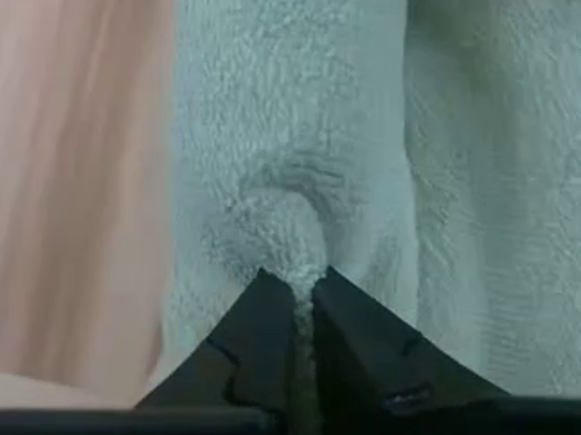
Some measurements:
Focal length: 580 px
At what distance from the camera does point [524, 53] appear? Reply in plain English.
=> Seen from the camera, point [524, 53] lies at a depth of 14.5 centimeters.
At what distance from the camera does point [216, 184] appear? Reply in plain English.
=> Seen from the camera, point [216, 184] lies at a depth of 10.7 centimeters.
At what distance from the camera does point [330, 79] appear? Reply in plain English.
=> Seen from the camera, point [330, 79] lies at a depth of 11.0 centimeters.
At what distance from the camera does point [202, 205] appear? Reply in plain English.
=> Seen from the camera, point [202, 205] lies at a depth of 10.9 centimeters.
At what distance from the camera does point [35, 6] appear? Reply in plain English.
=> Seen from the camera, point [35, 6] lies at a depth of 15.1 centimeters.
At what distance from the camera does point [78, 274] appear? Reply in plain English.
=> Seen from the camera, point [78, 274] lies at a depth of 14.4 centimeters.
